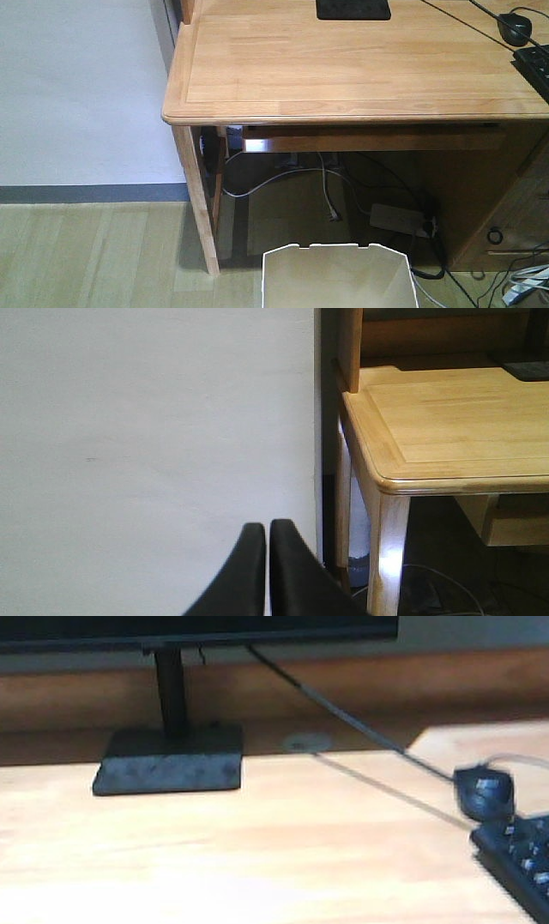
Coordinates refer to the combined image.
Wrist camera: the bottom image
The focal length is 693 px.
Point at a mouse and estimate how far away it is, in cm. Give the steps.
Pixel: (485, 793)
Opposite edges: (456, 797), (513, 789)
Apparent size = √((513 - 456)² + (797 - 789)²) = 58 px
Actual size ≈ 5.7 cm
Distance = focal length · actual size / apparent size = 693 · 5.7 / 58 = 68.1 cm
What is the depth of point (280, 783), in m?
0.834
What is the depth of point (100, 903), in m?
0.602
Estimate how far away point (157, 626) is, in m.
0.773
